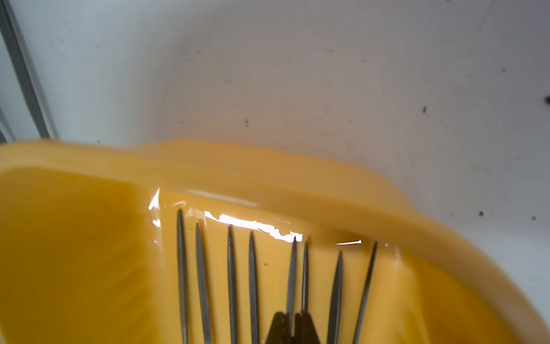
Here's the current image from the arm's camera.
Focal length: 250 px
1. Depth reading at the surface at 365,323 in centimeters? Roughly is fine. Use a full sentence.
From the viewpoint of this photo, the surface at 365,323 is 12cm away.
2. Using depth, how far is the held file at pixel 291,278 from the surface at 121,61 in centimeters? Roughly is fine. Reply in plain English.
Straight-line distance, the held file at pixel 291,278 to the surface at 121,61: 13cm.
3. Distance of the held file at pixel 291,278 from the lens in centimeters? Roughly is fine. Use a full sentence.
The held file at pixel 291,278 sits 12cm from the camera.
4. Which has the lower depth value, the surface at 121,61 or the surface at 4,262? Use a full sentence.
Between the surface at 4,262 and the surface at 121,61, the nearer to the camera turns out to be the surface at 4,262.
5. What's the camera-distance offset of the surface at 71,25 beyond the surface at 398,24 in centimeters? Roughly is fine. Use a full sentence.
The surface at 71,25 is farther from the camera than the surface at 398,24 by 4cm.
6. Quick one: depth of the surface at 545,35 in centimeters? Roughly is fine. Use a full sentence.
The estimated depth of the surface at 545,35 from the camera is 8cm.
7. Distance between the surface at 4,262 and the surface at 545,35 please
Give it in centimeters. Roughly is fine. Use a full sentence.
Measured in 3D, the distance from the surface at 4,262 to the surface at 545,35 is 19cm.
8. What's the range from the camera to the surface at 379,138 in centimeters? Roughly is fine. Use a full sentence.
Measured from the camera, the surface at 379,138 is 10cm away.
